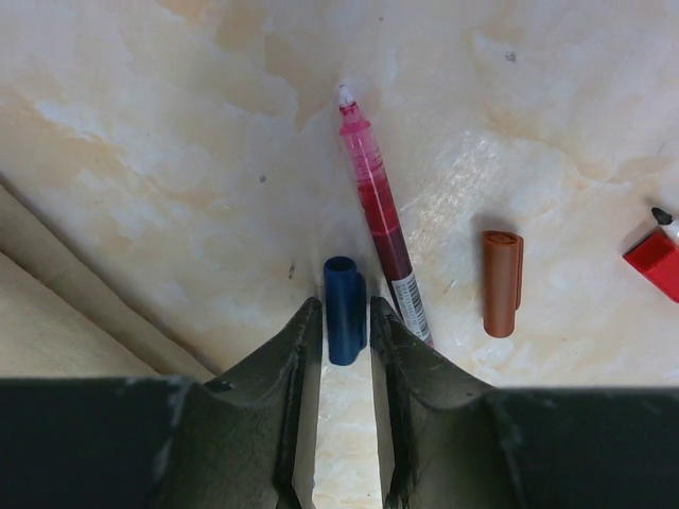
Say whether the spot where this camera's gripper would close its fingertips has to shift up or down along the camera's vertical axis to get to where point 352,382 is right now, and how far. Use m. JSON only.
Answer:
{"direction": "down", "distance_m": 0.034}

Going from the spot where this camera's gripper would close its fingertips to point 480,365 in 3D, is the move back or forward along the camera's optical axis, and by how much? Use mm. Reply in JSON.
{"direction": "forward", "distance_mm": 21}

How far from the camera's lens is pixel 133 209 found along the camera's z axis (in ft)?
0.422

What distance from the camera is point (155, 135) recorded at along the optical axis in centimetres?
11.7

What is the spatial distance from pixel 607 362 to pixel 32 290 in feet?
0.689

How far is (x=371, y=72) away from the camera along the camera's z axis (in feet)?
0.361

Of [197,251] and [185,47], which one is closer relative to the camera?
[185,47]

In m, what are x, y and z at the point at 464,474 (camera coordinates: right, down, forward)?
(0.011, 0.019, 0.036)

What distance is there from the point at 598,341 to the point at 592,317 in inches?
0.58

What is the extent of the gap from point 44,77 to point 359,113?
3.29 inches

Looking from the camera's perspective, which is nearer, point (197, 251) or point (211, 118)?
point (211, 118)

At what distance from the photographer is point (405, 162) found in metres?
0.124

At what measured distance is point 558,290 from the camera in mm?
151

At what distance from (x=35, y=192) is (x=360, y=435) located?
16.0cm

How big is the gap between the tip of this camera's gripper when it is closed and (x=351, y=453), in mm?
93

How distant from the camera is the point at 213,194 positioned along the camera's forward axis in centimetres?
12.7

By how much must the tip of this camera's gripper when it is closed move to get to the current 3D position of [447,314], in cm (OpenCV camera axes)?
(3.7, 0.3, 0.6)

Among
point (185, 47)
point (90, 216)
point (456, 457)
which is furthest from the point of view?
point (90, 216)

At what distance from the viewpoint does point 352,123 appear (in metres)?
0.111

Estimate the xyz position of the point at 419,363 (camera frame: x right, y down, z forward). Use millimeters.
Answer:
(16, 23, 88)

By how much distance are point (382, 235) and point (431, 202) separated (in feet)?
0.064

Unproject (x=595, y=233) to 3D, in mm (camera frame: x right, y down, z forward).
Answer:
(85, -7, 139)

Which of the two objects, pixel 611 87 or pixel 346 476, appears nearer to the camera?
pixel 611 87

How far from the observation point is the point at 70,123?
0.375 feet

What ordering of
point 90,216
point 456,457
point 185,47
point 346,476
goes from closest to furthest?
point 456,457 → point 185,47 → point 90,216 → point 346,476

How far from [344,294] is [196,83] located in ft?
0.253

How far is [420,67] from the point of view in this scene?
0.110 meters
